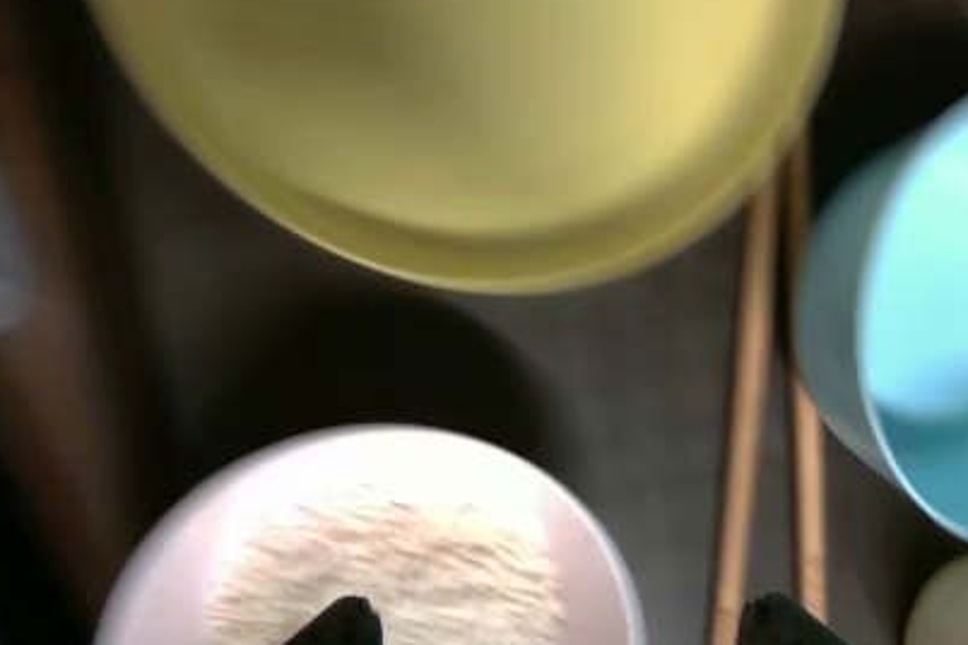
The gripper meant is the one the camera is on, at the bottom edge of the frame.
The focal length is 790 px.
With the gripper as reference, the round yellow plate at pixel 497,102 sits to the left.
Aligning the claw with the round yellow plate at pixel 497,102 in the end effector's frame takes 0.015 metres left and 0.042 metres up.
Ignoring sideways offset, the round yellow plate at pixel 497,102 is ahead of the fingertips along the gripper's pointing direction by 0.150 metres.
